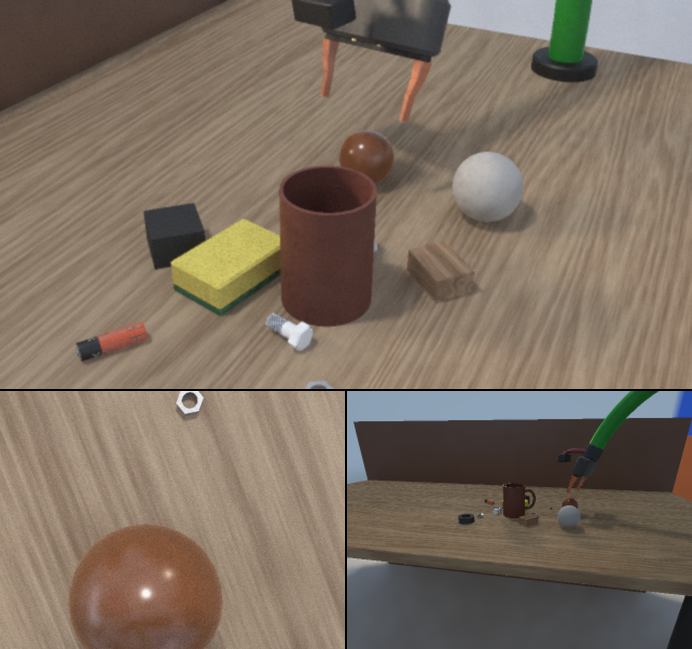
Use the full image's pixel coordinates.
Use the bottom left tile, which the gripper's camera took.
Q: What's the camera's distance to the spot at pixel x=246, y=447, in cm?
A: 17.0 cm
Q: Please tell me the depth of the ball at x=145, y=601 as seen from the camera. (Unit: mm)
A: 121 mm
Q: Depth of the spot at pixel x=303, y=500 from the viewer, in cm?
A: 17.0 cm
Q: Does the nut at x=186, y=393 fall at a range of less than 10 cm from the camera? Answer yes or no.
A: No
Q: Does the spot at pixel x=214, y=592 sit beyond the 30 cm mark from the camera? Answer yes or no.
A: No
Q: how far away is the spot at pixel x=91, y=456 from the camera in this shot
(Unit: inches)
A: 6.9 in
